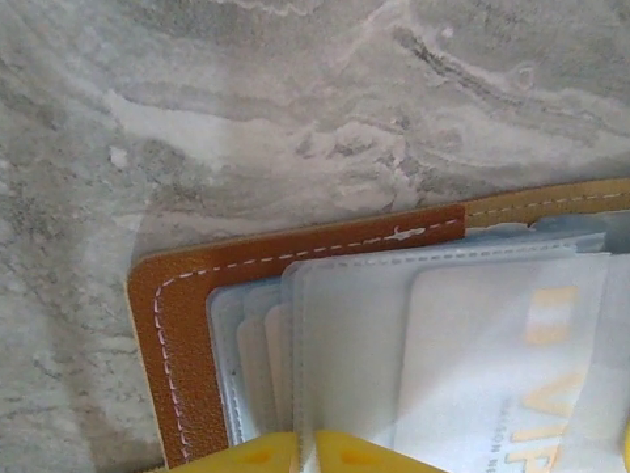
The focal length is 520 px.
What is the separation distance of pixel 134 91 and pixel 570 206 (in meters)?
0.078

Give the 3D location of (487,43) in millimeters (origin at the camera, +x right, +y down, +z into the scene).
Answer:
(28, -31, 85)

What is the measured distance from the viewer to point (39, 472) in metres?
0.085

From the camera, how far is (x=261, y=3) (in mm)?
72

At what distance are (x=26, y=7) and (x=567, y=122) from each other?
0.088 meters

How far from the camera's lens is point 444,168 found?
0.090 m

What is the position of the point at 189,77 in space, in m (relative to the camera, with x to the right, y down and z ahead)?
(-0.018, -0.022, 0.072)

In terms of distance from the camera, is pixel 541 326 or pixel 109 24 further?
pixel 541 326

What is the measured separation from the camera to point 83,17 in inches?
2.58

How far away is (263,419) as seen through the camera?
8.7 centimetres

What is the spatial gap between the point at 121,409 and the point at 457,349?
5.9 centimetres

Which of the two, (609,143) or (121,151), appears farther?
(609,143)

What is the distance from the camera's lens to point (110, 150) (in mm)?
72

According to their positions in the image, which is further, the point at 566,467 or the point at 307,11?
the point at 566,467

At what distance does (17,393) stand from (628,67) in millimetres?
119

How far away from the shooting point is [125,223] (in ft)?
0.249

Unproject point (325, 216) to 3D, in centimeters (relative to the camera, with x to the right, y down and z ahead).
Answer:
(0.2, -0.3, 8.6)

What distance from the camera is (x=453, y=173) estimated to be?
0.091 m

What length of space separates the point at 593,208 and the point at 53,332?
0.098 m

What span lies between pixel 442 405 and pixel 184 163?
6.1 cm

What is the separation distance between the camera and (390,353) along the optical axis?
0.284ft
